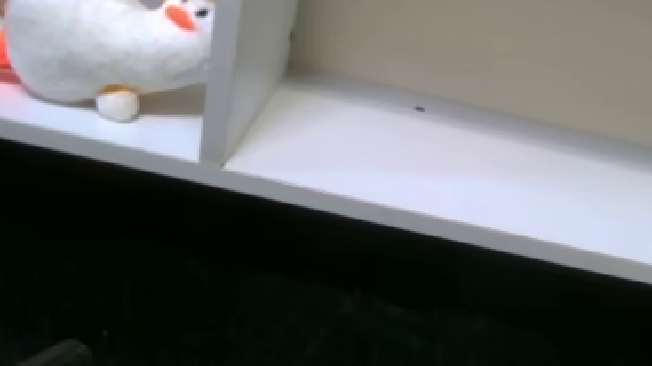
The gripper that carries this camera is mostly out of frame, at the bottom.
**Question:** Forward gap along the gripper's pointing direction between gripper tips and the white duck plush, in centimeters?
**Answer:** 23.0 cm

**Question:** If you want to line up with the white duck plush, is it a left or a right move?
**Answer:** left

